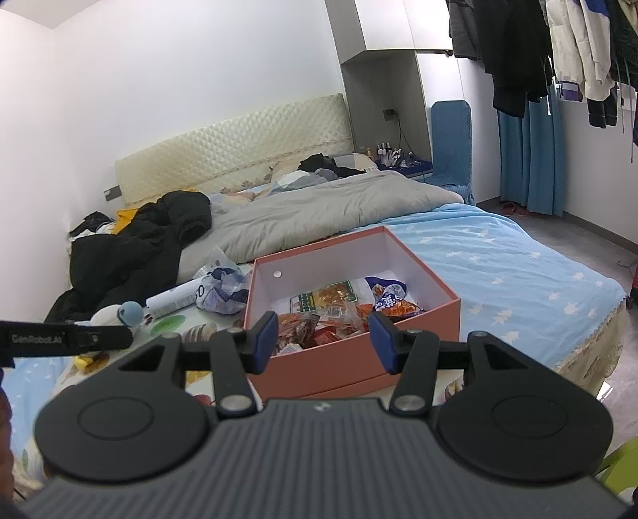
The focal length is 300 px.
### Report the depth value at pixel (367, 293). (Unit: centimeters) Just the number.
65.0

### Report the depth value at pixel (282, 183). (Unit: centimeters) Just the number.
151.7

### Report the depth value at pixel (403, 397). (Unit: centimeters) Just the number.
5.9

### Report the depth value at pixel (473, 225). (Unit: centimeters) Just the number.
83.0

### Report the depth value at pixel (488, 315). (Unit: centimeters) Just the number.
47.5

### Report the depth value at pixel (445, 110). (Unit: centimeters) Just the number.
162.7

